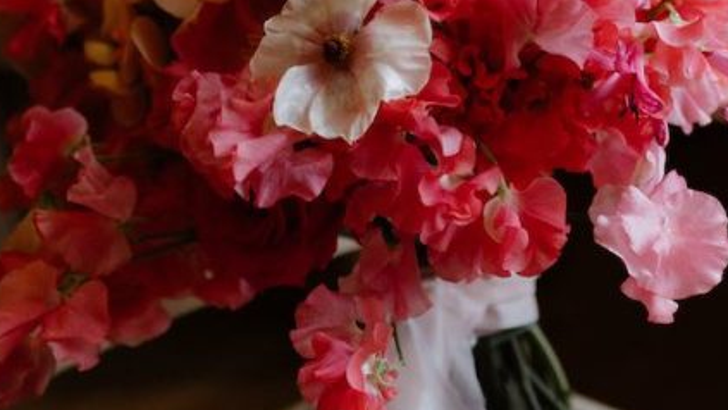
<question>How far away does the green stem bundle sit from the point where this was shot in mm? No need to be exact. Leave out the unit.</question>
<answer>1008</answer>
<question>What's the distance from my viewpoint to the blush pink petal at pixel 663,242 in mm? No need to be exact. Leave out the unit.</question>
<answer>851</answer>
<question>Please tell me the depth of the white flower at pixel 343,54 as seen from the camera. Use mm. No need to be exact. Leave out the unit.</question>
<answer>821</answer>
